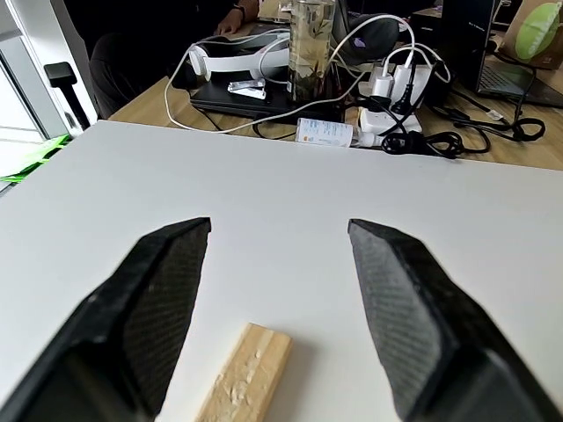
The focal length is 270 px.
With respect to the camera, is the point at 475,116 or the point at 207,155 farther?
the point at 475,116

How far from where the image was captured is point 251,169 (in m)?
0.40

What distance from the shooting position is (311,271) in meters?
0.27

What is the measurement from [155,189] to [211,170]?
0.266 feet

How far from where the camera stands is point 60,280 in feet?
0.84

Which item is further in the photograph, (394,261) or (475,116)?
(475,116)

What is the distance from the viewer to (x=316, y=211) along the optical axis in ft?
1.08

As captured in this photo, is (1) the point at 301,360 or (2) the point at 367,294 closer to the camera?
(2) the point at 367,294

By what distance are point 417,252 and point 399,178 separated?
35.7cm

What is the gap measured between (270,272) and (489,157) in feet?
1.44

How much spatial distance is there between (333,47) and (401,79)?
137mm

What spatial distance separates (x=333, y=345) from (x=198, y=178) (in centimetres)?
27.5

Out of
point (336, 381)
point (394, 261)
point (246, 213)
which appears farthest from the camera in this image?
point (246, 213)

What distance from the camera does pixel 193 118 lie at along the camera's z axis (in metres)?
0.52

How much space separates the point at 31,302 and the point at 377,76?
59.4cm

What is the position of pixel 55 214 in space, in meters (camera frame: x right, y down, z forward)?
(-0.267, -0.005, 0.318)

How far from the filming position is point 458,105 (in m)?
0.61

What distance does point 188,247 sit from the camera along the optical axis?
8.0 centimetres

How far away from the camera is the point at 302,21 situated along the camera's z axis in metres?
0.42

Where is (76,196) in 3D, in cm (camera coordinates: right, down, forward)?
(-25.9, -2.8, 34.2)

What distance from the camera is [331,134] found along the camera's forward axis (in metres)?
0.43

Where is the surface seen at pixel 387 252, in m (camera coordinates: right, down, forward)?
(0.028, 0.009, 0.069)

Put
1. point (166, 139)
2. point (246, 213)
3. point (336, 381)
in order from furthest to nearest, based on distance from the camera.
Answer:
point (166, 139) > point (246, 213) > point (336, 381)
